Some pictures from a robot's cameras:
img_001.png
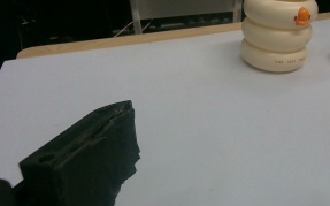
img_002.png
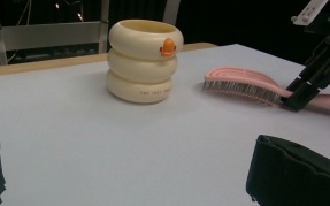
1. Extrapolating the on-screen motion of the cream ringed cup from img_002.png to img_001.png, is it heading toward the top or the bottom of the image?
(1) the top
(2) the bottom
1
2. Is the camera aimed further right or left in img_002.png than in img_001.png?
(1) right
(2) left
1
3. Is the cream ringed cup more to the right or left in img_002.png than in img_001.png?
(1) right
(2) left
2
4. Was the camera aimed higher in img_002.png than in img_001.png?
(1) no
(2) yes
2
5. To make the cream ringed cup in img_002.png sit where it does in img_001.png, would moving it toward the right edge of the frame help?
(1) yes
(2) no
1
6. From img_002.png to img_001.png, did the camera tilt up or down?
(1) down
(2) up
1
